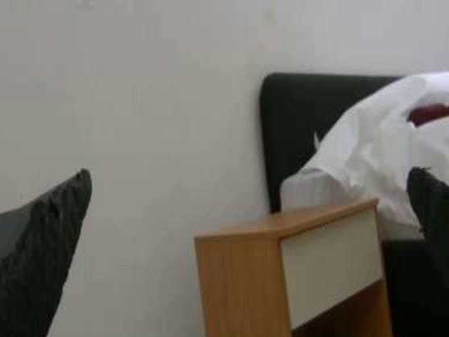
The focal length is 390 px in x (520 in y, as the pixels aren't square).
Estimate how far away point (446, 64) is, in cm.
238.3
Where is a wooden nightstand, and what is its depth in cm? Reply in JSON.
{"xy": [292, 280], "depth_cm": 79.2}
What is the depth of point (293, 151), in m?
1.51
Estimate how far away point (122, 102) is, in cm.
115.8
